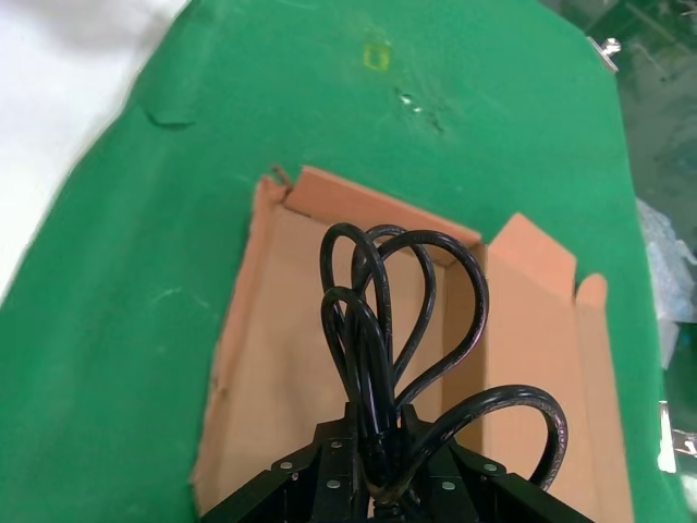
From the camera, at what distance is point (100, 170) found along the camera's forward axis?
316mm

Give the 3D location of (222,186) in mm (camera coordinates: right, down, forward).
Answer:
(-107, -64, 356)

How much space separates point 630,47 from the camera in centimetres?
325.5

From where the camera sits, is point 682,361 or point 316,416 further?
point 682,361

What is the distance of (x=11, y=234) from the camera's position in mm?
284

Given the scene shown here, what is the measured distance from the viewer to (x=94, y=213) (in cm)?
30.6

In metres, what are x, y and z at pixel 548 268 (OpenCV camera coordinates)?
(0.210, 0.005, 0.452)

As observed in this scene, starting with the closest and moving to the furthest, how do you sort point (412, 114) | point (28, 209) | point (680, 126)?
point (28, 209) → point (412, 114) → point (680, 126)

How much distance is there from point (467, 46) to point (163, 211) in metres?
0.470

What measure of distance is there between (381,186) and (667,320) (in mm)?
1958

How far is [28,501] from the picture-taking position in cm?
23.9

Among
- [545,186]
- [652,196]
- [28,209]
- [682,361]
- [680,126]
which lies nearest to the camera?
[28,209]

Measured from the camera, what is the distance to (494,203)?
491 mm

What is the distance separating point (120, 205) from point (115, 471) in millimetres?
182

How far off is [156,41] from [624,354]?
594 mm

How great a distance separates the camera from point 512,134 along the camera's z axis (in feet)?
1.808

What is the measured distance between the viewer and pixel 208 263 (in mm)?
328

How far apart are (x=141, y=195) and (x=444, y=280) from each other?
0.278 meters

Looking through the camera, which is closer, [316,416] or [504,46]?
[316,416]

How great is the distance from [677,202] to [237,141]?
2991 mm

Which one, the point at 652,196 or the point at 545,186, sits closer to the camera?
the point at 545,186

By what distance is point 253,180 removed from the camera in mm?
370

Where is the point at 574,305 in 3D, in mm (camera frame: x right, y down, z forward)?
(256, 48, 486)
